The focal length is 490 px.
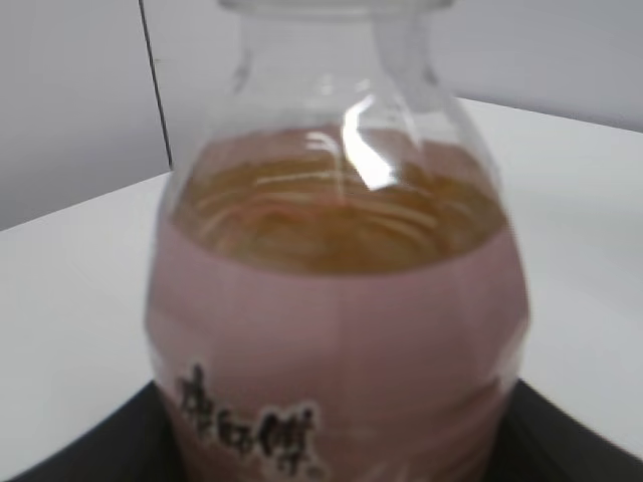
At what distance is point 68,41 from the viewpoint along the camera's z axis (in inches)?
18.88

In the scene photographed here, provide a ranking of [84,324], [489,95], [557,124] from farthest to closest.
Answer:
1. [489,95]
2. [557,124]
3. [84,324]

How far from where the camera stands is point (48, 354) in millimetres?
287

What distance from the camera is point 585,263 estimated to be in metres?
0.346

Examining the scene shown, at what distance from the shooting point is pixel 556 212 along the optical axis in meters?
0.410

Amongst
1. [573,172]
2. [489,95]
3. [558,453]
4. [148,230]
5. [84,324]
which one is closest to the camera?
[558,453]

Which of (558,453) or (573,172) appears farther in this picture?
(573,172)

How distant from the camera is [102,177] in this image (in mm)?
549

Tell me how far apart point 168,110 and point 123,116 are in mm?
53

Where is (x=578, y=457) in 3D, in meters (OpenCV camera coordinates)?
(0.035, 0.032, 0.069)

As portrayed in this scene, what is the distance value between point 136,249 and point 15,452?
6.87 inches

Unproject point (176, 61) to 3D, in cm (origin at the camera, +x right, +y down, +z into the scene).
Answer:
(-16.3, -18.4, 56.1)

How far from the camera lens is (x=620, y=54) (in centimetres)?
56.7

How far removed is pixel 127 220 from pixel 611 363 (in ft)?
1.200

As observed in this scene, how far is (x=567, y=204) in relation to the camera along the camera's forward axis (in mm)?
421

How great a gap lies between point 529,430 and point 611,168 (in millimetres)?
482

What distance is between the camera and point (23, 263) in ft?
1.216

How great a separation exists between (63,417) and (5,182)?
0.325 meters

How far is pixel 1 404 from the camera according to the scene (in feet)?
0.840

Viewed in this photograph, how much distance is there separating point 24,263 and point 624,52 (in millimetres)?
636

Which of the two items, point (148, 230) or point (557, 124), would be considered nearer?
point (148, 230)

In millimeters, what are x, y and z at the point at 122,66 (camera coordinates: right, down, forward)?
(-209, -166, 523)

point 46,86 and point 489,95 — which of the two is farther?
point 489,95
